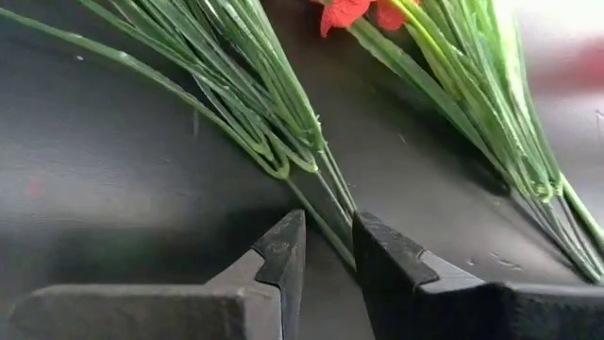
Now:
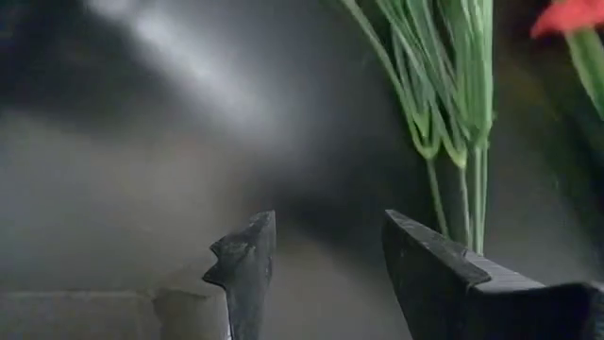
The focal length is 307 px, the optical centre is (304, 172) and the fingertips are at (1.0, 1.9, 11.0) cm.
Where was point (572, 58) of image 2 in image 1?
[360, 43]
